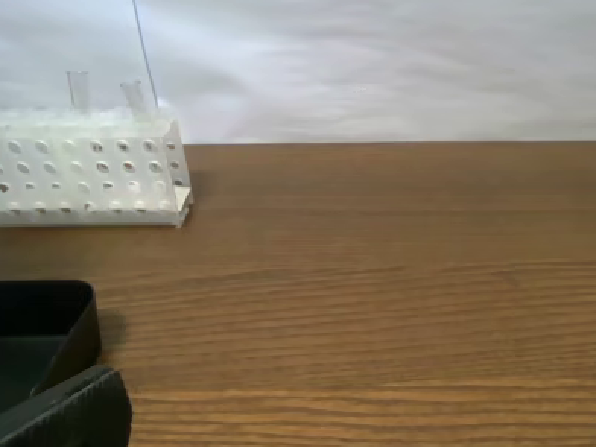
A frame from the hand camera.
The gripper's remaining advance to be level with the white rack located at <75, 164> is 30.2 cm.
